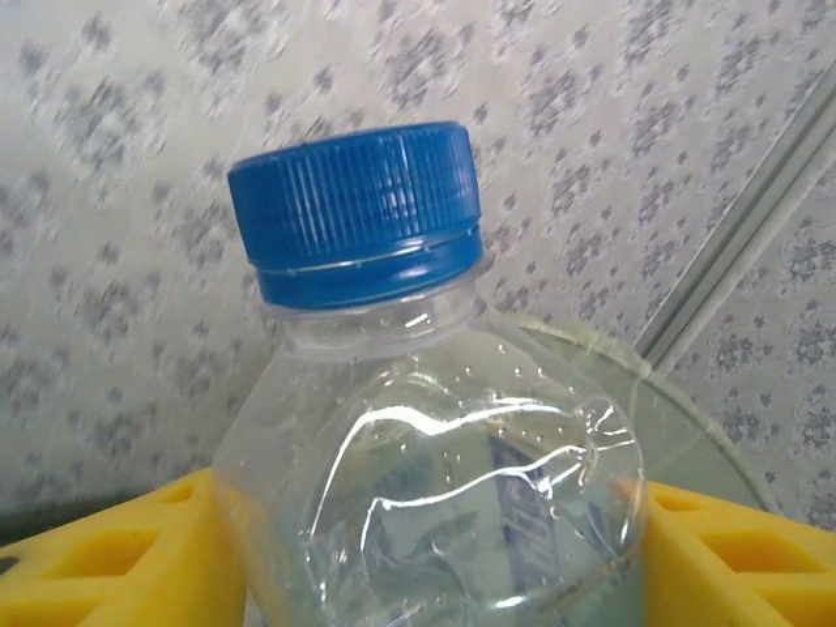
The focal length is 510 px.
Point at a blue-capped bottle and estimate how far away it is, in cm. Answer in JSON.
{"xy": [422, 470], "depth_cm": 7.6}
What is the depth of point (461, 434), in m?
0.079
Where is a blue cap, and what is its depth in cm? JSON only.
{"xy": [361, 218], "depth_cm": 7.5}
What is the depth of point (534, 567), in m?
0.074
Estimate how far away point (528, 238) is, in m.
0.466
